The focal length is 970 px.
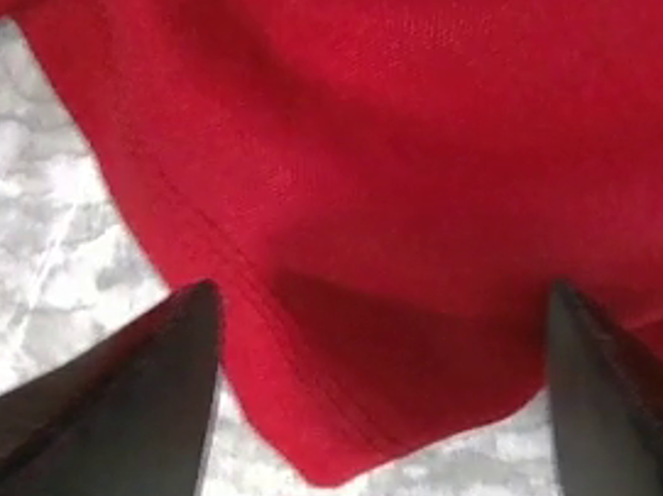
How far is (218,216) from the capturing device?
15.6 cm

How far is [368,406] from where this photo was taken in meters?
0.158

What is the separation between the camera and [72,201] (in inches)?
7.64

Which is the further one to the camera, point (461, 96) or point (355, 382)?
point (355, 382)

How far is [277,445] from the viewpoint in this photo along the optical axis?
17.0 cm

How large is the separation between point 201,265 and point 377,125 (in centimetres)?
4.1

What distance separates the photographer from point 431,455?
0.593 feet

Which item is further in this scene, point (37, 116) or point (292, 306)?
point (37, 116)

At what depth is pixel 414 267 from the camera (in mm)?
148

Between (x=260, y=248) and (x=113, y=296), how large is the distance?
5.4 cm

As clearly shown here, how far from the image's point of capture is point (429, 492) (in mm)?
183

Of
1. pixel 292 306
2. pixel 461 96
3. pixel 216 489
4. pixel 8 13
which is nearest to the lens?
pixel 461 96

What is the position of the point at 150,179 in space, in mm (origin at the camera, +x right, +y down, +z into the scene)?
(-30, -12, 164)

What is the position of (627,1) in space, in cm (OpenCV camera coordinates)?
(4.0, -3.3, 12.4)

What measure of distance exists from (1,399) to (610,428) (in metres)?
0.063

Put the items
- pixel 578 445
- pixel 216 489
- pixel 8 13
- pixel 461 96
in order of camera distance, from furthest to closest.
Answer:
pixel 216 489 > pixel 8 13 > pixel 461 96 > pixel 578 445

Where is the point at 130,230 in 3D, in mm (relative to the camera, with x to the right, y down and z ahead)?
(-36, -3, 176)

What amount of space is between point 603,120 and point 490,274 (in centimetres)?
2.9

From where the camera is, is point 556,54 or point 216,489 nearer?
point 556,54

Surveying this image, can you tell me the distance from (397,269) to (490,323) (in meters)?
0.017

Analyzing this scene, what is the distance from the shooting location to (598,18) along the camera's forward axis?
0.414ft

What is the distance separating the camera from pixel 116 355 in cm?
11.5

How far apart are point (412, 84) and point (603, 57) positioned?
0.028 metres
